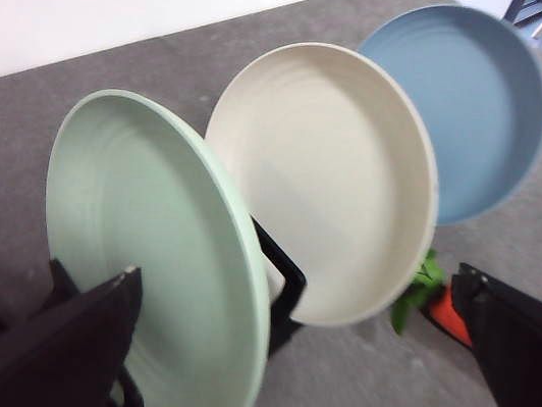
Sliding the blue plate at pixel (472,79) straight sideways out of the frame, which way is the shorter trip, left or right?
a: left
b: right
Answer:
b
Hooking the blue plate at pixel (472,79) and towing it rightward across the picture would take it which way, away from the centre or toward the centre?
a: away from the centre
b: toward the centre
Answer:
a
